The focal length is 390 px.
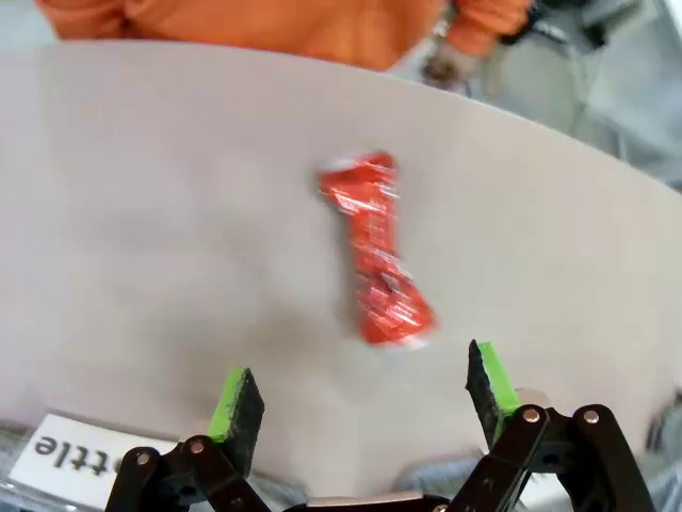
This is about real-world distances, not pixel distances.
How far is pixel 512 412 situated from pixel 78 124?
31.2 centimetres

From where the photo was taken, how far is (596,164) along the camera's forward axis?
0.358 m

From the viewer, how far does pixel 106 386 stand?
0.220 meters

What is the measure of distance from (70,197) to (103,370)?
12.3 cm

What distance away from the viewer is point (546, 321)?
0.317 metres

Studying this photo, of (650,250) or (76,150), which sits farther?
(650,250)

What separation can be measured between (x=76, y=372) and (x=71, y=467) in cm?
6.7

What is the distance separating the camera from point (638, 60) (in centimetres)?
120.6

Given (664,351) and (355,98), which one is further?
(664,351)

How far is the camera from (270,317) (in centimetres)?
25.5

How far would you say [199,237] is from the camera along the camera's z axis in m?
0.247

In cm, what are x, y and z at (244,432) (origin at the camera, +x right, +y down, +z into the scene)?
(-3.3, 5.7, 11.8)

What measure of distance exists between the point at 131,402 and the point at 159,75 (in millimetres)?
237

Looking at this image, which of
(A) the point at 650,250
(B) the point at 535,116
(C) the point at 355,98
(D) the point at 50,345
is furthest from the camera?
(B) the point at 535,116

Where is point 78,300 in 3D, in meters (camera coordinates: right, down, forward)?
(-0.180, 0.026, 0.220)

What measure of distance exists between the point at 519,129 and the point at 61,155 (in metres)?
0.393

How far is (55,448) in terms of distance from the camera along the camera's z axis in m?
0.186

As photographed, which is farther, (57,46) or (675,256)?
(675,256)

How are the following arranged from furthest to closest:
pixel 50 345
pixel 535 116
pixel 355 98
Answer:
pixel 535 116 > pixel 355 98 > pixel 50 345

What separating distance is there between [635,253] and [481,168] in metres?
0.247

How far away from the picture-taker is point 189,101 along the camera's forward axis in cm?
25.1

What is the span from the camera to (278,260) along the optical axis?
260 millimetres

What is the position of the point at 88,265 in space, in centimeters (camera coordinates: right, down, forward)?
(-17.2, 0.2, 22.4)
